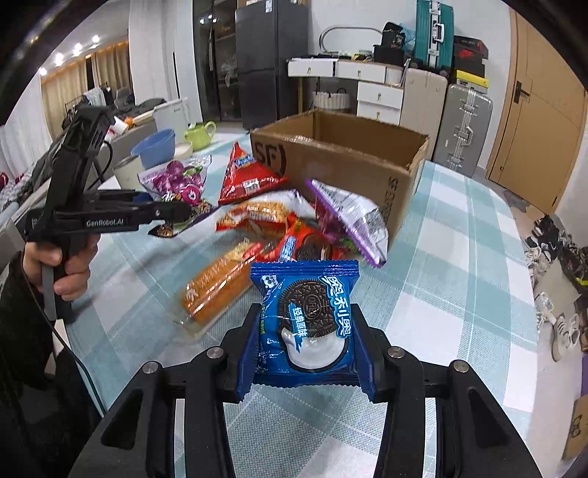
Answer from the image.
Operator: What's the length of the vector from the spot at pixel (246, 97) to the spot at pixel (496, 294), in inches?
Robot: 122.1
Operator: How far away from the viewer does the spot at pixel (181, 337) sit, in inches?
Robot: 7.3
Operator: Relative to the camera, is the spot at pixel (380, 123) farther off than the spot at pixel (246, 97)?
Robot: No
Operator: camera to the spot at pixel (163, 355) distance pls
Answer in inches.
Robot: 6.7
